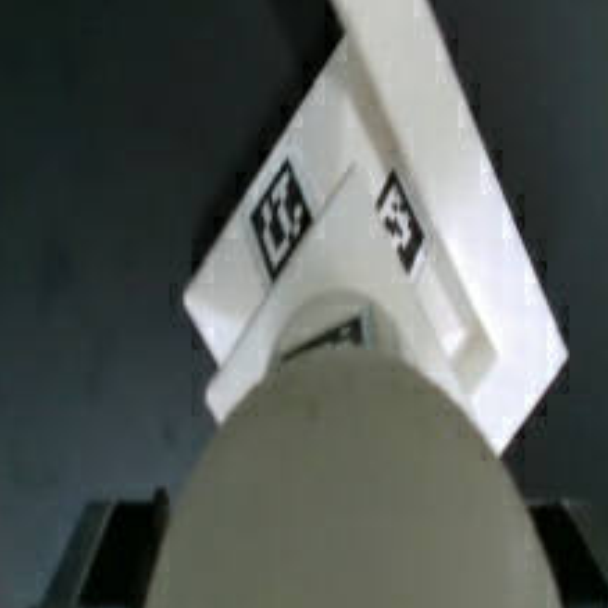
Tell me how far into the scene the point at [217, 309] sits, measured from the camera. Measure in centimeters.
17.4 cm.
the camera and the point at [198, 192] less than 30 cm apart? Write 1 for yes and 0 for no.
1
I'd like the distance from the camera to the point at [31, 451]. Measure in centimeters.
19.7 cm, roughly.
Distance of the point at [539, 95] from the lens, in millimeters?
176 mm from the camera.
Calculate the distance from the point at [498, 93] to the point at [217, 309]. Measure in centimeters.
Close to 12.2 cm.
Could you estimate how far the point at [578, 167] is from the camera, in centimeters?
About 18.2 cm.
